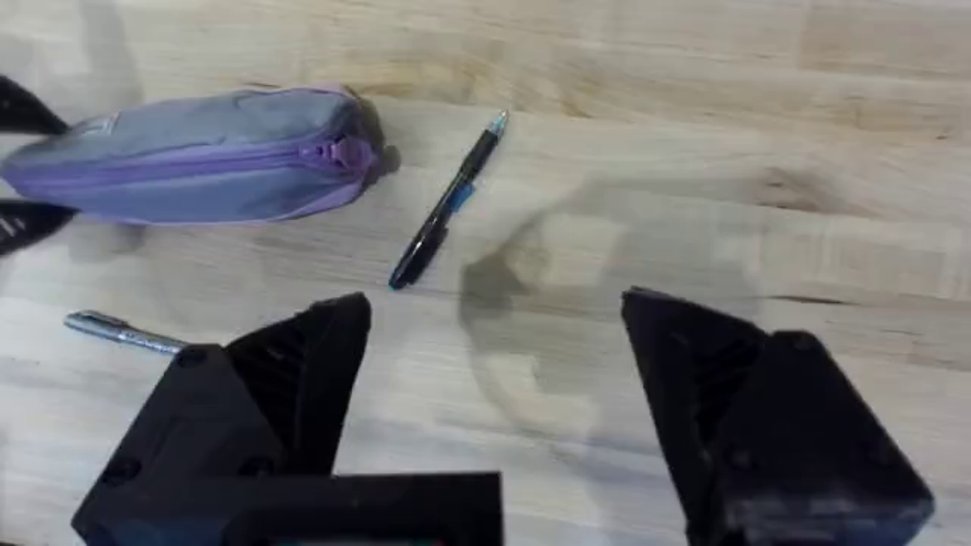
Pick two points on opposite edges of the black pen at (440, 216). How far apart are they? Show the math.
Actual size ≈ 14.4 cm
Opposite edges: (397, 289), (506, 110)
Apparent size = √((506 - 397)² + (289 - 110)²) = 210 px
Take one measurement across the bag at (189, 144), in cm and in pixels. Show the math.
Actual size ≈ 7.3 cm
Opposite edges: (187, 100), (193, 221)
Apparent size = √((193 - 187)² + (221 - 100)²) = 121 px
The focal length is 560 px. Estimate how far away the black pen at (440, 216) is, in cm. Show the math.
Depth = focal length · actual size / apparent size = 560 · 14.4 / 210 = 38.4 cm
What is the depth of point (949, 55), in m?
0.35
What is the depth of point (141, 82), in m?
0.41
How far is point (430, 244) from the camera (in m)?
0.39
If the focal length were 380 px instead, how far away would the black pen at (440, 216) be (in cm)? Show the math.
Depth = focal length · actual size / apparent size = 380 · 14.4 / 210 = 26.1 cm
